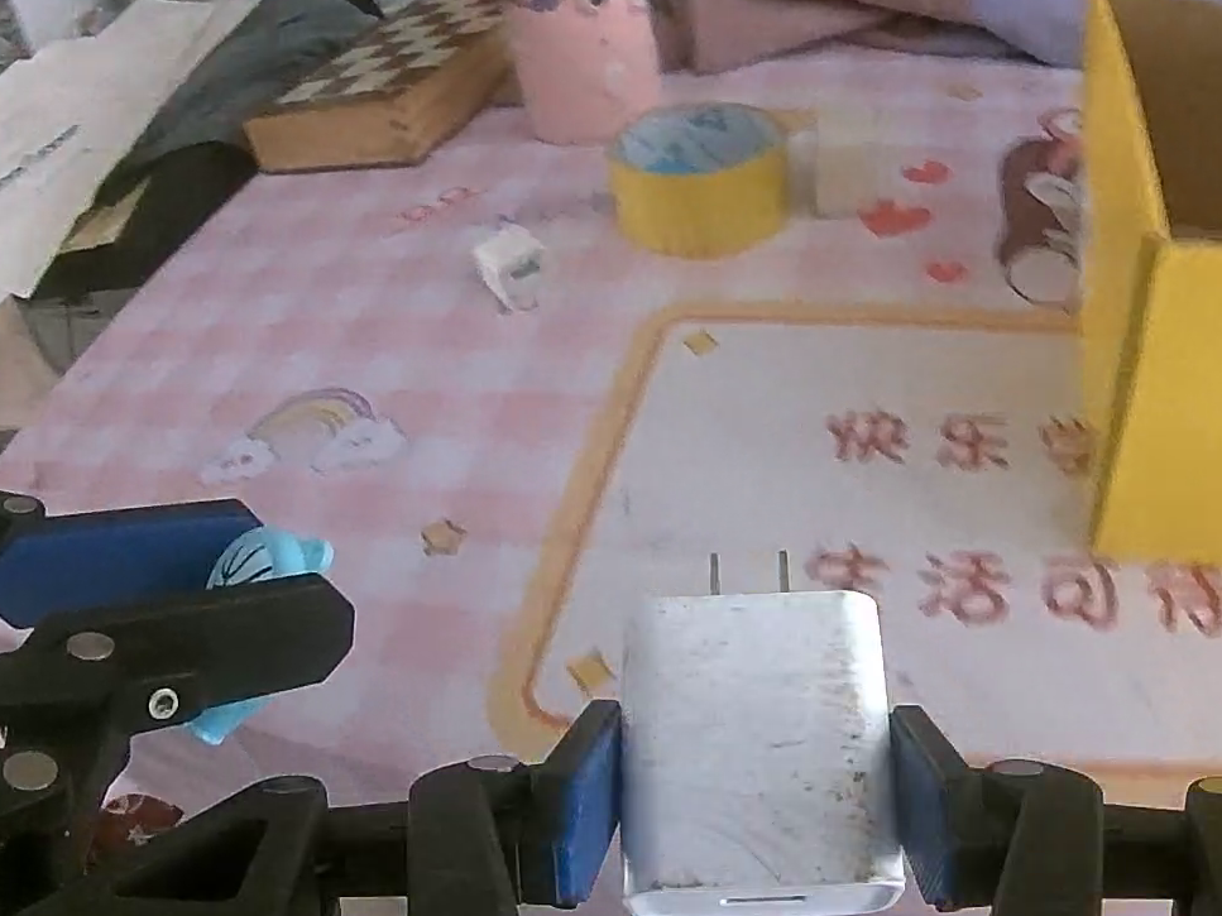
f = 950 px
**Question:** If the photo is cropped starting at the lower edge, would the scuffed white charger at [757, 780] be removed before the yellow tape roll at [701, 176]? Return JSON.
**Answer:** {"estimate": "yes"}

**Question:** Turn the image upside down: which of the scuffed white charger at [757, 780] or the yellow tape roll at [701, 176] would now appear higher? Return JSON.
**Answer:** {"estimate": "the scuffed white charger"}

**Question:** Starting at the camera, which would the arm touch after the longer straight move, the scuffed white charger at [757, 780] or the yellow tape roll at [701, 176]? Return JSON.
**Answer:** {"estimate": "the yellow tape roll"}

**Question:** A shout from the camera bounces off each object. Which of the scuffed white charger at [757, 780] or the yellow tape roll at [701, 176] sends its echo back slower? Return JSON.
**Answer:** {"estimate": "the yellow tape roll"}

